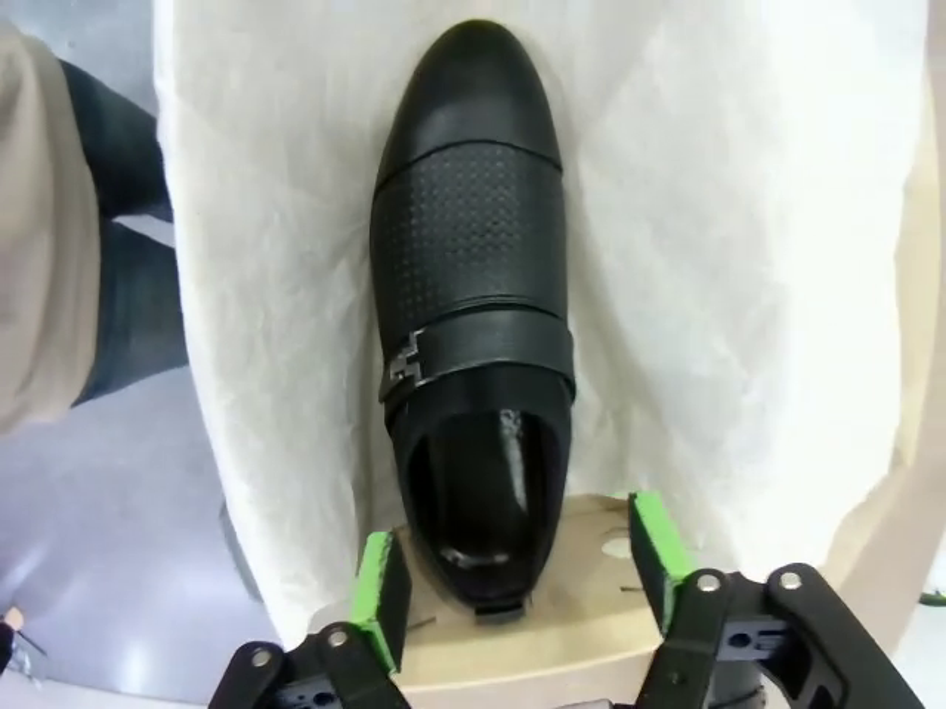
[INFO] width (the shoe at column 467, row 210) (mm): 75
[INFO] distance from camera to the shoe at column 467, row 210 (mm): 200
